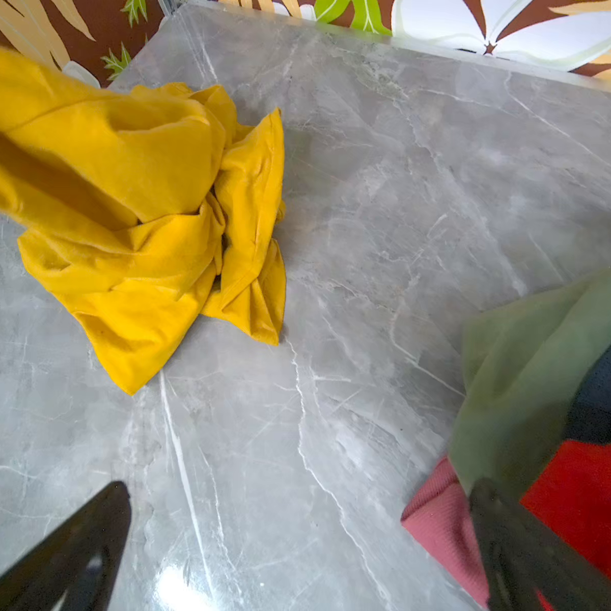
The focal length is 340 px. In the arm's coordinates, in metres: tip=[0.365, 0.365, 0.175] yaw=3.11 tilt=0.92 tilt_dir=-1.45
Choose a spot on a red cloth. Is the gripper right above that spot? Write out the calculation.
Red cloth: pixel (435, 518)
Spot straight below the gripper: (339, 485)
Error right in the image ≈ 0.056 m
Error up in the image ≈ -0.016 m
Image right, in the arm's axes = (cos(yaw), sin(yaw)) = (cos(3.11), sin(3.11)) = (-1.000, 0.032)
Image up, in the arm's axes = (-sin(yaw), cos(yaw)) = (-0.032, -1.000)
Move = error right * image right + error up * image up = 0.056 * (-1.000, 0.032) + (-0.016) * (-0.032, -1.000) = (-0.055, 0.018) m
Target = tip + move = (0.365, 0.365) + (-0.055, 0.018) = (0.310, 0.383) m
Length of the move = sqrt((-0.055)^2 + 0.018^2) = 0.058 m
Lined up (within 0.02 m)? 0.058 >= 0.02, so no
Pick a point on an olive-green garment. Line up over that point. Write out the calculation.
Olive-green garment: pixel (537, 342)
Spot straight below the gripper: (339, 485)
Error right in the image ≈ 0.111 m
Error up in the image ≈ 0.063 m
Image right, in the arm's axes = (cos(yaw), sin(yaw)) = (cos(3.11), sin(3.11)) = (-1.000, 0.032)
Image up, in the arm's axes = (-sin(yaw), cos(yaw)) = (-0.032, -1.000)
Move = error right * image right + error up * image up = 0.111 * (-1.000, 0.032) + 0.063 * (-0.032, -1.000) = (-0.113, -0.059) m
Target = tip + move = (0.365, 0.365) + (-0.113, -0.059) = (0.252, 0.306) m
Length of the move = sqrt((-0.113)^2 + (-0.059)^2) = 0.127 m
Lined up before moving (within 0.02 m)? 0.127 >= 0.02, so no
